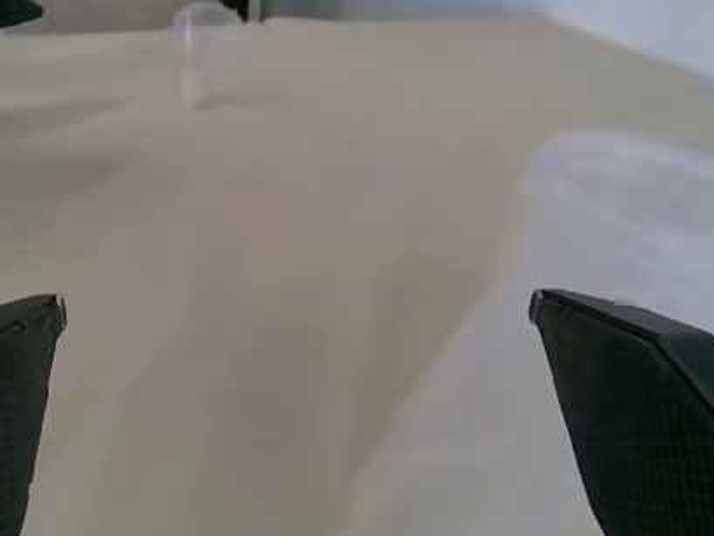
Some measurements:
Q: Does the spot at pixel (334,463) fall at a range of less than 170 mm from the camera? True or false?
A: False.
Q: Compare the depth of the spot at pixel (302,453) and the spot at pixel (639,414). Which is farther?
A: spot at pixel (302,453)
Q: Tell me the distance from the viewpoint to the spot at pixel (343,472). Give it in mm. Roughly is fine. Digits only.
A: 222
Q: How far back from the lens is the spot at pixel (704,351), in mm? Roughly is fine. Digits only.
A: 77
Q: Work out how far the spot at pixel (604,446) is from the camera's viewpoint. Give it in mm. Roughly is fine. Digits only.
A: 86
